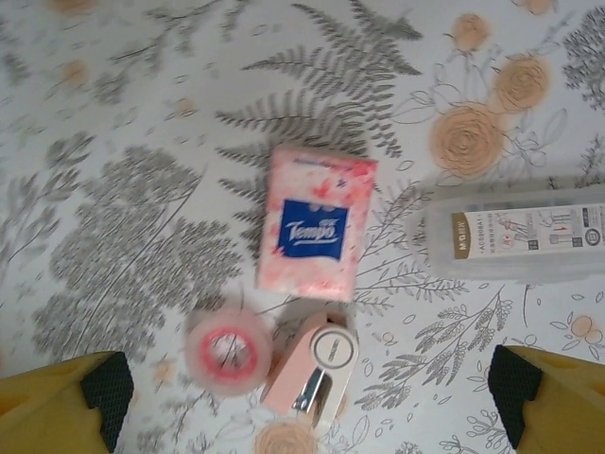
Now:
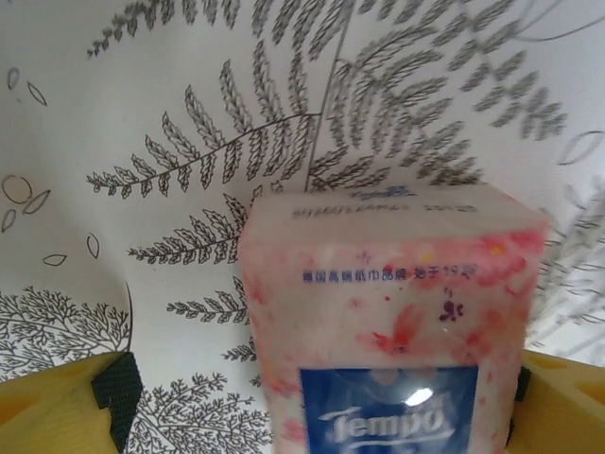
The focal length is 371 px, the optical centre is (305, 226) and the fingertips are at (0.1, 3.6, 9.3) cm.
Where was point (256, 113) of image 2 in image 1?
[293, 111]
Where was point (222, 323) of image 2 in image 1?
[241, 195]
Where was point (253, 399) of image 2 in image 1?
[236, 244]
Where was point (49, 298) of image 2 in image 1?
[166, 157]
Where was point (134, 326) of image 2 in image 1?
[199, 184]
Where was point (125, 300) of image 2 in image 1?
[202, 170]
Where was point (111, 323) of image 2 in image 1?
[188, 179]
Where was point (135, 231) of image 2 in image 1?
[223, 140]
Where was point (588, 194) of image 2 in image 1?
[405, 185]
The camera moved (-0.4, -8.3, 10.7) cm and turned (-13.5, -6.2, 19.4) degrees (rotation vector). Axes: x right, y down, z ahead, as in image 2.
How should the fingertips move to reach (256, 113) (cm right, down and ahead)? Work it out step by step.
Same point in image 1: (293, 111)
Lens distortion: small
Without the rotation = (293, 111) rotated by (13.5, 6.2, -19.4) degrees = (276, 13)
Parallax in y = 13 − 113 = -100 px
Pixels from centre = 13 − 226 = -213 px
Depth = (focal length × move down − pixels from centre × move ahead) / parallax = (371 × (-8.3) − (-213) × 10.7) / (-100) = (-3079.3 − (-2279.1)) / (-100) = -800.2 / (-100) = 8.0 cm
Right of the camera = (x − centre x) × depth / focal length = (256 − 305) × 8.0 / 371 = -1.1 cm
Down from the camera = (y − centre y) × depth / focal length = (113 − 226) × 8.0 / 371 = -2.4 cm
From the fingertips = (right, down, depth) − fingertips = (-1.1, -2.4, 8.0) − (0.1, 3.6, 9.3) = (-1.2, -6.0, -1.3) cm
Between the fingers? no
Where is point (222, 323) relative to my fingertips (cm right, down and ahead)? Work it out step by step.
Same point in image 1: (241, 195)
Lens distortion: small
Without the rotation = (241, 195) rotated by (13.5, 6.2, -19.4) degrees = (258, 124)
Parallax in y = 124 − 323 = -199 px
Pixels from centre = 124 − 226 = -102 px
Depth = (focal length × move down − pixels from centre × move ahead) / parallax = (371 × (-8.3) − (-102) × 10.7) / (-199) = (-3079.3 − (-1091.4)) / (-199) = -1987.9 / (-199) = 10.0 cm
Right of the camera = (x − centre x) × depth / focal length = (222 − 305) × 10.0 / 371 = -2.2 cm
Down from the camera = (y − centre y) × depth / focal length = (323 − 226) × 10.0 / 371 = 2.6 cm
From the fingertips = (right, down, depth) − fingertips = (-2.2, 2.6, 10.0) − (0.1, 3.6, 9.3) = (-2.3, -1.0, 0.7) cm
Between the fingers? maybe
